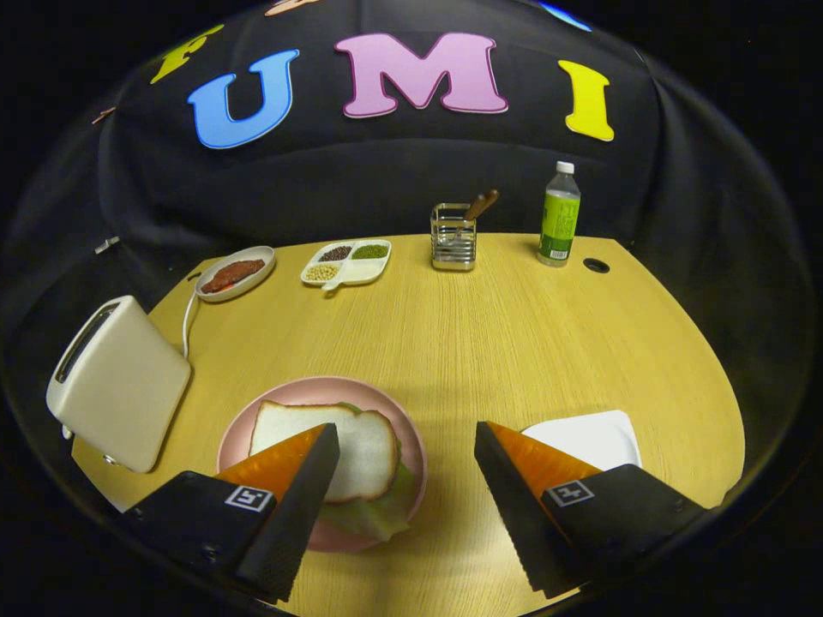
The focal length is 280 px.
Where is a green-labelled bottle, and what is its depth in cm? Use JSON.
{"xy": [560, 215], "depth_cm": 38.5}
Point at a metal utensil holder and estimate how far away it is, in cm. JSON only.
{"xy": [453, 237], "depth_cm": 43.7}
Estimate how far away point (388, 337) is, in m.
0.348
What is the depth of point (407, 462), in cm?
20.0
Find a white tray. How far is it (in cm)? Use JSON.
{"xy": [593, 436], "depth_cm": 20.0}
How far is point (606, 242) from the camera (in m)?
0.532
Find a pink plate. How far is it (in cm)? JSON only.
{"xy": [299, 397], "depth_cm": 26.6}
